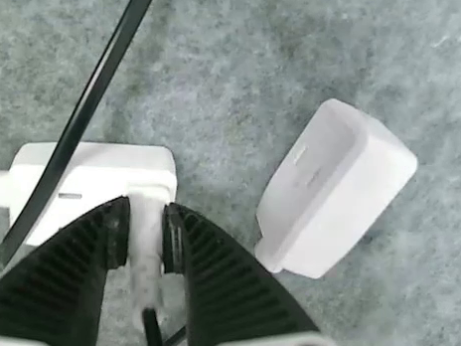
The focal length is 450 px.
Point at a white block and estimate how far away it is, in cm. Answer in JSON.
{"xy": [346, 167], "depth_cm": 11.8}
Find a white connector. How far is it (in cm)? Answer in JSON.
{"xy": [105, 172], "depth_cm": 12.8}
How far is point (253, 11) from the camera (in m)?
0.127
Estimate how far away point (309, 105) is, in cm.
14.1
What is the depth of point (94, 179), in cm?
12.8
